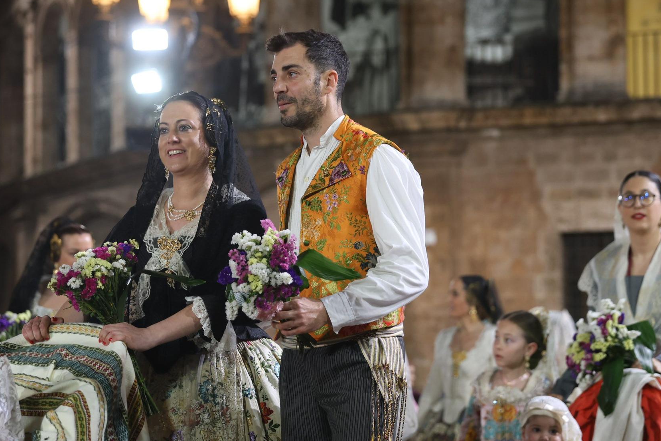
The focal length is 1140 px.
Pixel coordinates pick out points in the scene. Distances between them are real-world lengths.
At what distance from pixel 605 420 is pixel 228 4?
7.20 meters

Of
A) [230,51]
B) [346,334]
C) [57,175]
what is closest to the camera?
[346,334]

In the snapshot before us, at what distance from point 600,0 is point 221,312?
12.7 meters

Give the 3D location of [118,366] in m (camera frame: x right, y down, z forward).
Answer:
(-0.81, 0.56, 4.38)

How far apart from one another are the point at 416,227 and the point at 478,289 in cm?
546

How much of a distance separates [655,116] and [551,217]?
1.96 metres

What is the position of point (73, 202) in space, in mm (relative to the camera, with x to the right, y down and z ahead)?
(-4770, -336, 21164)

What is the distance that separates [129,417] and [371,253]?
1.20 metres

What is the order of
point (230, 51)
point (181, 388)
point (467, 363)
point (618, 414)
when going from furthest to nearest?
point (230, 51), point (467, 363), point (618, 414), point (181, 388)

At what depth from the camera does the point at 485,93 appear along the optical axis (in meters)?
16.9

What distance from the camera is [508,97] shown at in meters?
16.8

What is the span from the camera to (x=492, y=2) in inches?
669

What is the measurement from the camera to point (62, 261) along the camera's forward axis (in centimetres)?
758

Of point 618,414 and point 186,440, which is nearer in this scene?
point 186,440

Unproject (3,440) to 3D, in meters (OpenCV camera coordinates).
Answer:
(-1.19, 0.80, 4.17)

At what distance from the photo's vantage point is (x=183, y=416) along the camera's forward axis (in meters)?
4.70

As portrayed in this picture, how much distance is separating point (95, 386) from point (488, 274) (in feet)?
39.6

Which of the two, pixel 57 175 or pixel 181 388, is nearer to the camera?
pixel 181 388

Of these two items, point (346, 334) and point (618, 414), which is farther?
point (618, 414)

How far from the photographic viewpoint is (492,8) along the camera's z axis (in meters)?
17.0

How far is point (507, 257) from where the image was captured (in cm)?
1592

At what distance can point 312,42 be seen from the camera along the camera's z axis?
425cm

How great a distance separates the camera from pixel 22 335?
4661mm
